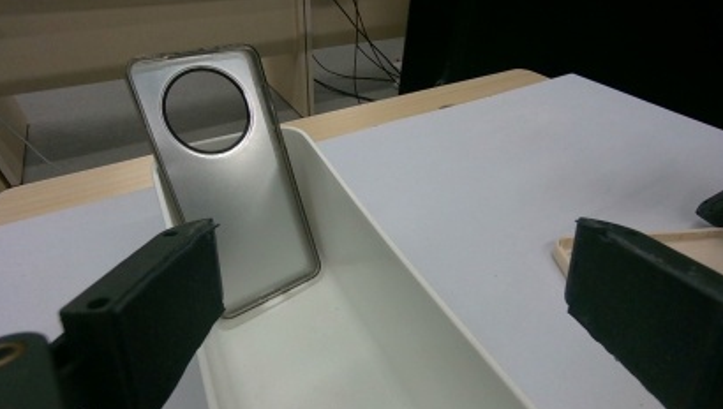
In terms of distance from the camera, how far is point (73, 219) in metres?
0.33

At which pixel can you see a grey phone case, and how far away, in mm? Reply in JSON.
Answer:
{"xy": [231, 180], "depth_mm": 243}

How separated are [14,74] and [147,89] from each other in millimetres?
1470

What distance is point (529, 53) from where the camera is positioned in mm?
1287

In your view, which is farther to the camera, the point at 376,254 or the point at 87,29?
the point at 87,29

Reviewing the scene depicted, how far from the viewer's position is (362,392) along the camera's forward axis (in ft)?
0.71

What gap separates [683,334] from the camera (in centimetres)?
6.6

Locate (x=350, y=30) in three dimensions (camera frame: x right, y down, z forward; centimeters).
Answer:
(-5.0, -76.4, 167.6)

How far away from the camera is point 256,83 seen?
246mm

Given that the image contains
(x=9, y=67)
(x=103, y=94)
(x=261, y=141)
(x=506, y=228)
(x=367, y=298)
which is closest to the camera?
(x=367, y=298)

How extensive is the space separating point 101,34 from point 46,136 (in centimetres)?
71.7

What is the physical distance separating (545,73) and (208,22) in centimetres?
121.0

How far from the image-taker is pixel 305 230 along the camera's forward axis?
0.27 metres

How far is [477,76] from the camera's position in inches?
58.46

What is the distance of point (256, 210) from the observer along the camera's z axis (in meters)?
0.25

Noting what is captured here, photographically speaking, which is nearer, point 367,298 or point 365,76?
point 367,298

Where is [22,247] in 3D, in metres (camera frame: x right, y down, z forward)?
(-0.267, 0.034, 0.297)

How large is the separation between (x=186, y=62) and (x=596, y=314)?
0.24 m
